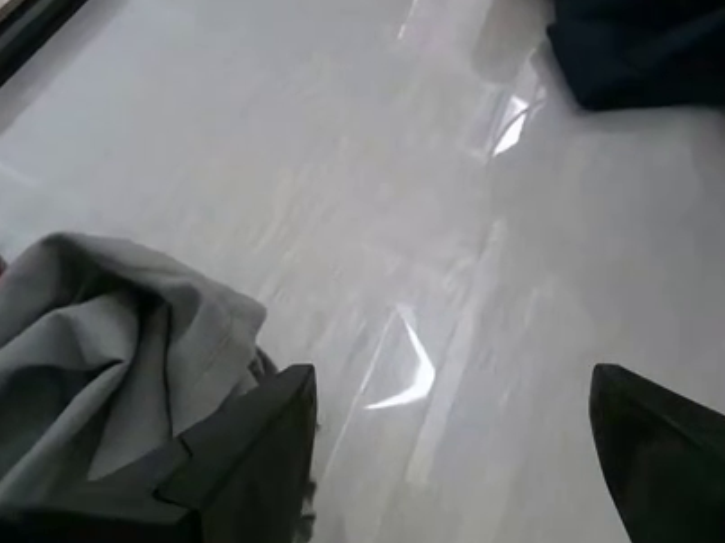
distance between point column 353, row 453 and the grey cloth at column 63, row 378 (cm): 13.7
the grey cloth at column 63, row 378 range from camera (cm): 23.0
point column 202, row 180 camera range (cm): 35.1
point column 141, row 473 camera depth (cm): 6.7
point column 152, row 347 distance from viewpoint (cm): 23.0
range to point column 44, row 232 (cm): 32.2
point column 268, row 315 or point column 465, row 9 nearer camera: point column 268, row 315
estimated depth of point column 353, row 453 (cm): 29.4
